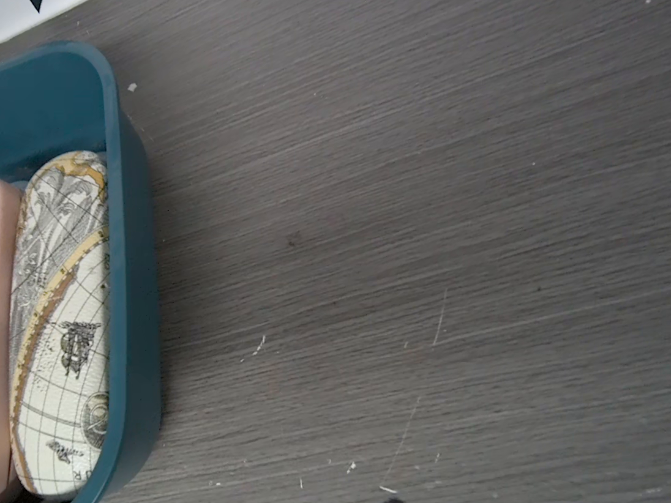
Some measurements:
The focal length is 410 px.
- camera range to the surface at (27, 167): 267 mm
- the surface at (5, 41) depth: 340 mm
- depth to the surface at (572, 341): 218 mm
- the surface at (482, 240) → the surface at (265, 253) length: 114 mm
- depth to the surface at (187, 132): 279 mm
- camera range to the surface at (347, 35): 292 mm
- depth of the surface at (265, 253): 243 mm
- the surface at (482, 240) distance from lens: 237 mm
